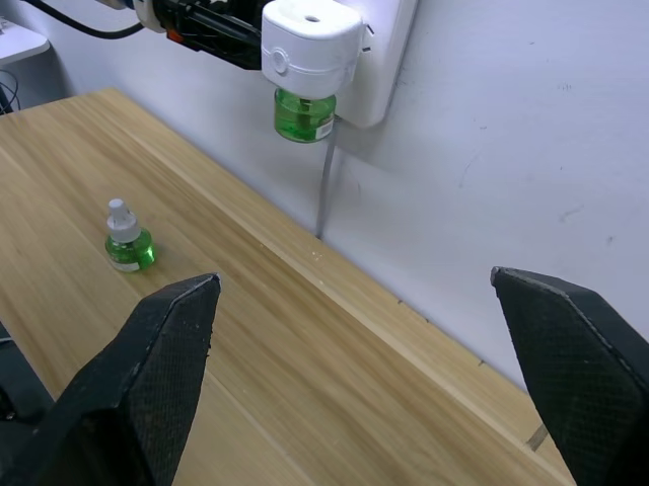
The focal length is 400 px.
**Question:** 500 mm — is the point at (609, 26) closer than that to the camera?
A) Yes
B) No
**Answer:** A

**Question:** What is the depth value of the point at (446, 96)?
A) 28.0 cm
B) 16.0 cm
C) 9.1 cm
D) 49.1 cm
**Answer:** A

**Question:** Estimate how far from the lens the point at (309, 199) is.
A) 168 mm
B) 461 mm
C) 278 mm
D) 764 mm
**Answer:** B

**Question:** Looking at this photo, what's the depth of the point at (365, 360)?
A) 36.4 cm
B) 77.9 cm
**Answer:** A

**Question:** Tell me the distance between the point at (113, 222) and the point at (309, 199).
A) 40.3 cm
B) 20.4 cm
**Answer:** B

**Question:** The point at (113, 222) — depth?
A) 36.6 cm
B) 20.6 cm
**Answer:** A

